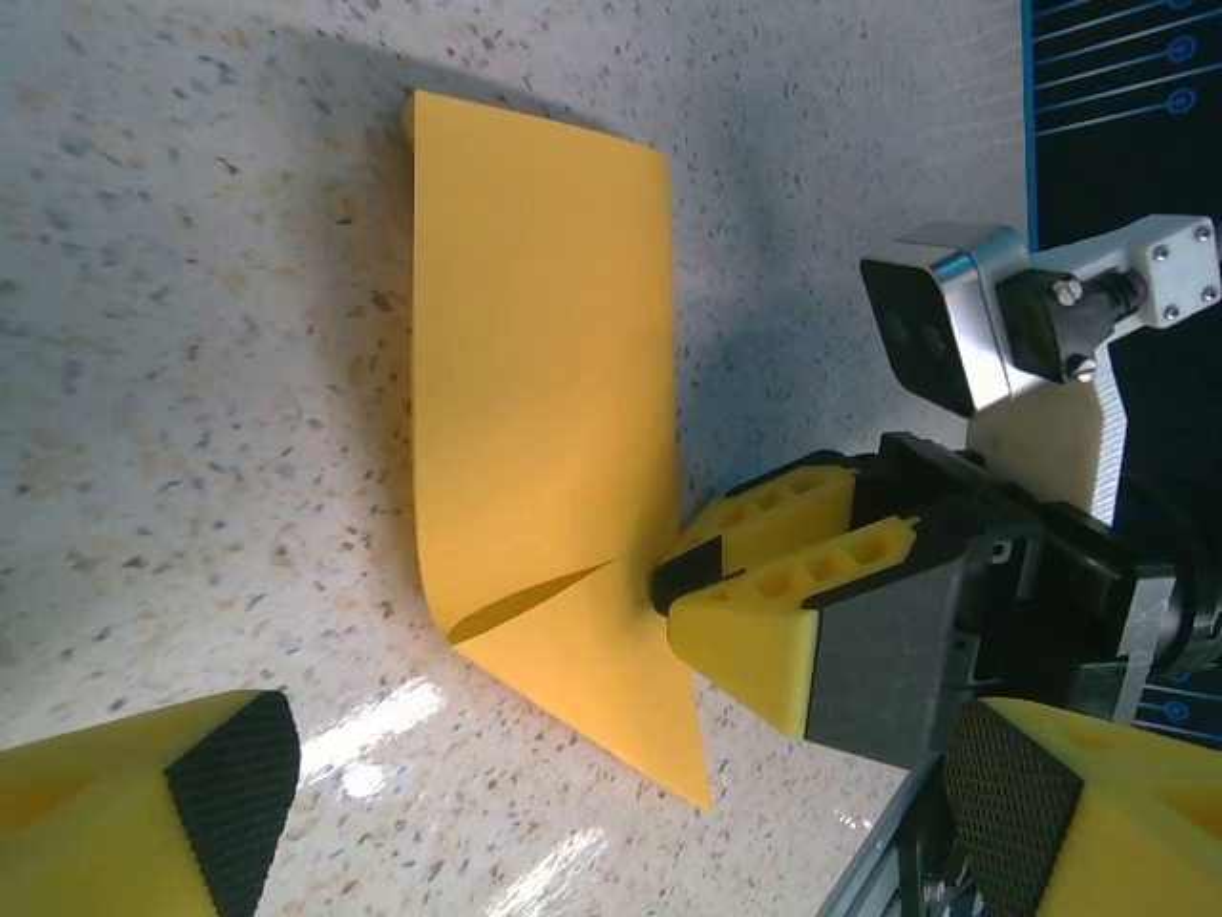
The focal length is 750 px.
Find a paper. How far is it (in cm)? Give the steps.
Pixel: (541, 287)
Edge pixels: (525, 117), (567, 721)
Apparent size = √((567 - 525)² + (721 - 117)²) = 605 px
Actual size ≈ 14.1 cm
Depth = focal length × actual size / apparent size = 750 × 14.1 / 605 = 17.5 cm
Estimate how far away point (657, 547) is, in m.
0.21
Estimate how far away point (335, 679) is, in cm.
14.0
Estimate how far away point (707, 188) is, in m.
0.23
